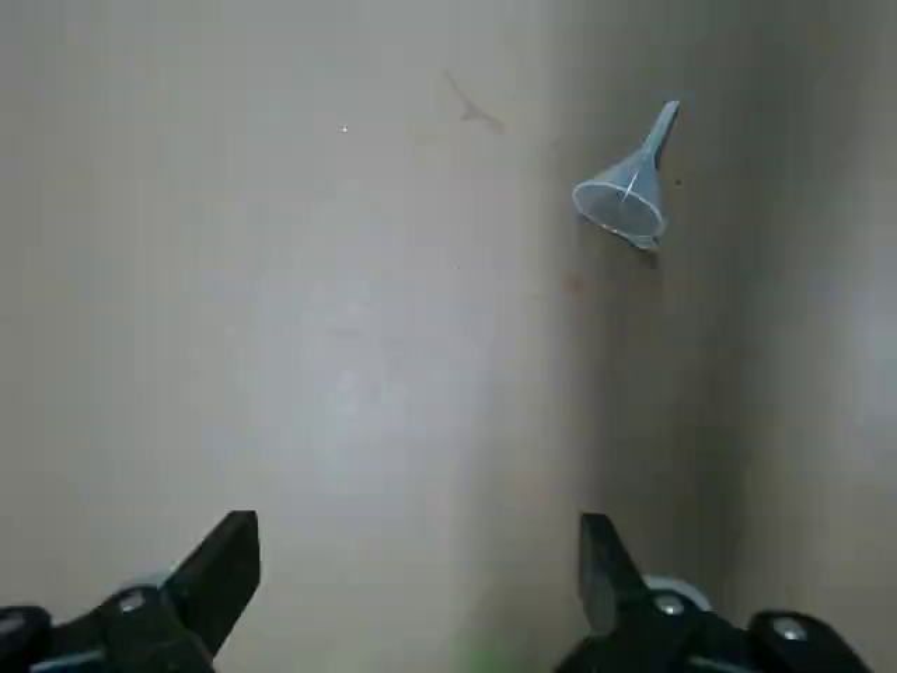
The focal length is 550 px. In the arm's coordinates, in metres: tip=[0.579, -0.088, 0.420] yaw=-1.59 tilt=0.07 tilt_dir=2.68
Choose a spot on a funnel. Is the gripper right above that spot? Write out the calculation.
Funnel: pixel (621, 199)
Where the gripper would land: (462, 315)
Error right in the picture ≈ 0.154 m
Error up in the picture ≈ 0.116 m
Picture right, in the arm's axes = (cos(yaw), sin(yaw)) = (cos(-1.59), sin(-1.59)) = (-0.019, -1.000)
Picture up, in the arm's axes = (-sin(yaw), cos(yaw)) = (1.000, -0.019)
Move = error right * picture right + error up * picture up = 0.154 * (-0.019, -1.000) + 0.116 * (1.000, -0.019) = (0.113, -0.156) m
New position = tip + move = (0.579, -0.088) + (0.113, -0.156) = (0.692, -0.244) m
Length of the move = sqrt(0.113^2 + (-0.156)^2) = 0.193 m
Lined up (within 0.02 m)? 0.193 >= 0.02, so no
